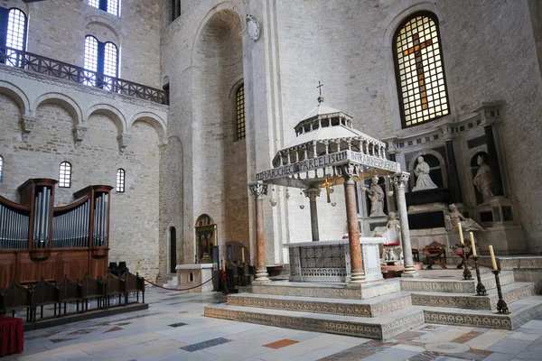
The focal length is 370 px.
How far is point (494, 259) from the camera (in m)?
5.26
